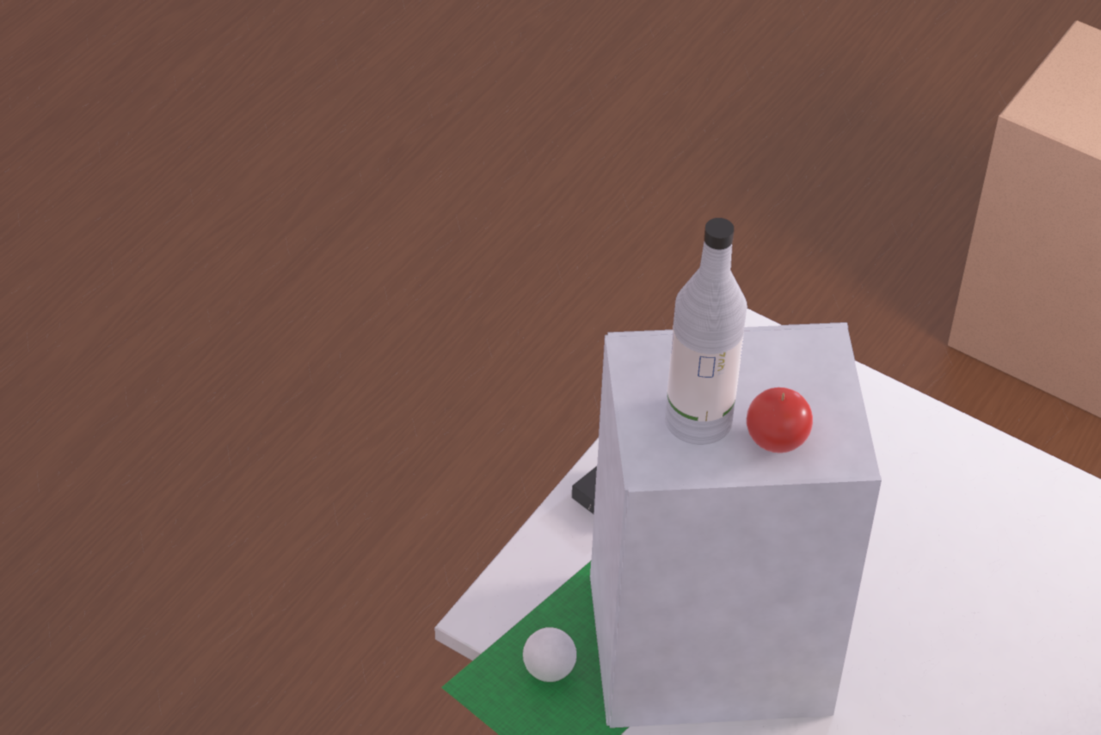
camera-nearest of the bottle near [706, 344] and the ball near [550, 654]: the bottle
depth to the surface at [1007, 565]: 3.09 m
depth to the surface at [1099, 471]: 4.33 m
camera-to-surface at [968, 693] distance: 2.96 m
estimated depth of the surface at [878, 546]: 3.11 m
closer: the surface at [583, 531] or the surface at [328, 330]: the surface at [583, 531]
